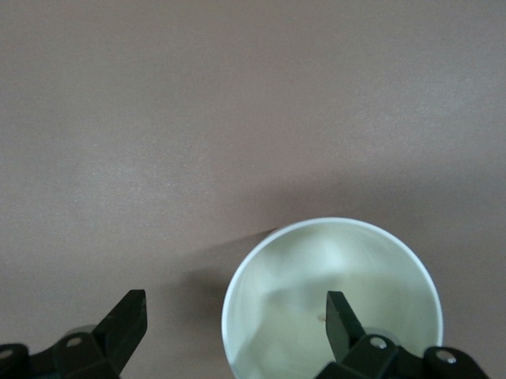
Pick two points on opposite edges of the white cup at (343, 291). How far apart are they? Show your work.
Physical size: about 10.7 cm
Edge pixels: (222, 317), (428, 274)
Size in pixels = sqrt((428 - 222)^2 + (317 - 274)^2) = 210 px
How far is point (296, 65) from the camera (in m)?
0.191
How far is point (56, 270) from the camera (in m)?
0.189
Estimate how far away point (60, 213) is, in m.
0.190
